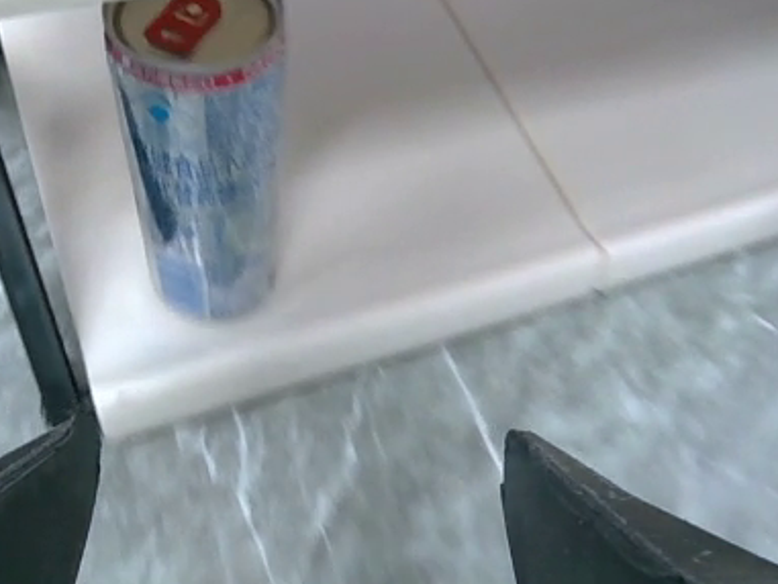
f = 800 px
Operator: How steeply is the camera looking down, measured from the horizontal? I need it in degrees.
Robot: 57°
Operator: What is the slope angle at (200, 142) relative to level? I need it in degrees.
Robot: 88°
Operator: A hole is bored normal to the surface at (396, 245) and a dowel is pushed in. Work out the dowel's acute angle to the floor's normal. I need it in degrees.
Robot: 1°
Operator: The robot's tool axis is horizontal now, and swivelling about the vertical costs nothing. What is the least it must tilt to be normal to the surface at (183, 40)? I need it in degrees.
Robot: 89°
